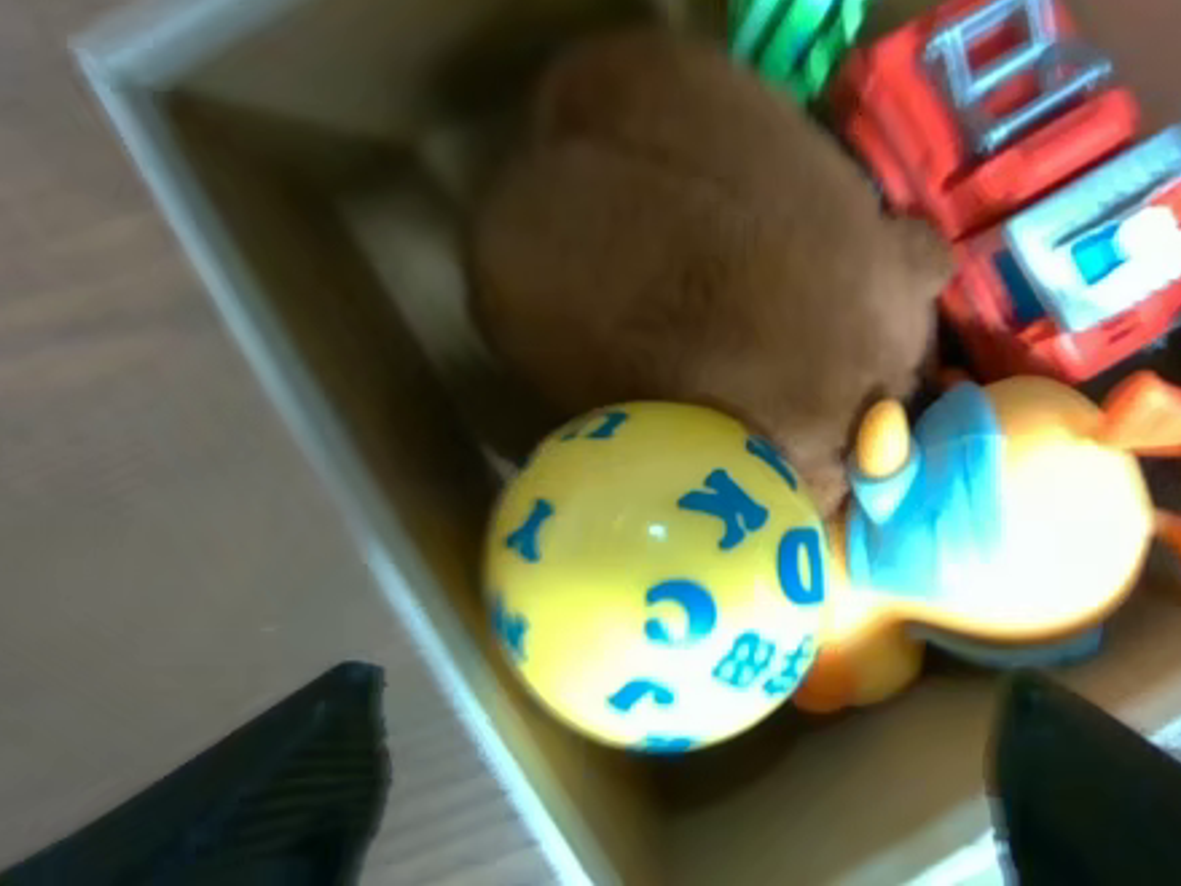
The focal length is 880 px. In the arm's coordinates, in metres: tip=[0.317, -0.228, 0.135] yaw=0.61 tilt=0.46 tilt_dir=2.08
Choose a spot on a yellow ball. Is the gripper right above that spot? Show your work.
Yellow ball: pixel (656, 578)
Where the gripper would land: (658, 616)
Offset right in the image ≈ 0.000 m
Offset up in the image ≈ 0.006 m
Image right, in the arm's axes = (cos(yaw), sin(yaw)) = (cos(0.61), sin(0.61)) = (0.820, 0.573)
Image up, in the arm's axes = (-sin(yaw), cos(yaw)) = (-0.573, 0.820)
Move = offset right * image right + offset up * image up = 0.000 * (0.820, 0.573) + 0.006 * (-0.573, 0.820) = (-0.003, 0.005) m
Goal = tip + move = (0.317, -0.228) + (-0.003, 0.005) = (0.314, -0.223) m
Distance to move = sqrt((-0.003)^2 + 0.005^2) = 0.006 m
Lined up (within 0.02 m)? 0.006 < 0.02, so yes
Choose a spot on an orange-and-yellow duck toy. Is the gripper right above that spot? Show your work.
Orange-and-yellow duck toy: pixel (1018, 524)
Where the gripper would land: (658, 616)
Offset right in the image ≈ 0.067 m
Offset up in the image ≈ 0.012 m
Image right, in the arm's axes = (cos(yaw), sin(yaw)) = (cos(0.61), sin(0.61)) = (0.820, 0.573)
Image up, in the arm's axes = (-sin(yaw), cos(yaw)) = (-0.573, 0.820)
Move = offset right * image right + offset up * image up = 0.067 * (0.820, 0.573) + 0.012 * (-0.573, 0.820) = (0.048, 0.048) m
Goal = tip + move = (0.317, -0.228) + (0.048, 0.048) = (0.365, -0.180) m
Distance to move = sqrt(0.048^2 + 0.048^2) = 0.068 m
Lined up (within 0.02 m)? 0.068 >= 0.02, so no
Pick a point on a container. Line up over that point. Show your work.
Container: pixel (242, 299)
Where the gripper would land: (658, 616)
Offset right in the image ≈ -0.066 m
Offset up in the image ≈ 0.050 m
Image right, in the arm's axes = (cos(yaw), sin(yaw)) = (cos(0.61), sin(0.61)) = (0.820, 0.573)
Image up, in the arm's axes = (-sin(yaw), cos(yaw)) = (-0.573, 0.820)
Move = offset right * image right + offset up * image up = -0.066 * (0.820, 0.573) + 0.050 * (-0.573, 0.820) = (-0.083, 0.003) m
Goal = tip + move = (0.317, -0.228) + (-0.083, 0.003) = (0.234, -0.225) m
Distance to move = sqrt((-0.083)^2 + 0.003^2) = 0.083 m
Lined up before moving (within 0.02 m)? 0.083 >= 0.02, so no
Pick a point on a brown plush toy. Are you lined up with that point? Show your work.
Brown plush toy: pixel (696, 253)
Where the gripper would land: (658, 616)
Offset right in the image ≈ 0.006 m
Offset up in the image ≈ 0.061 m
Image right, in the arm's axes = (cos(yaw), sin(yaw)) = (cos(0.61), sin(0.61)) = (0.820, 0.573)
Image up, in the arm's axes = (-sin(yaw), cos(yaw)) = (-0.573, 0.820)
Move = offset right * image right + offset up * image up = 0.006 * (0.820, 0.573) + 0.061 * (-0.573, 0.820) = (-0.030, 0.053) m
Goal = tip + move = (0.317, -0.228) + (-0.030, 0.053) = (0.287, -0.175) m
Distance to move = sqrt((-0.030)^2 + 0.053^2) = 0.061 m
Lined up (within 0.02 m)? 0.061 >= 0.02, so no
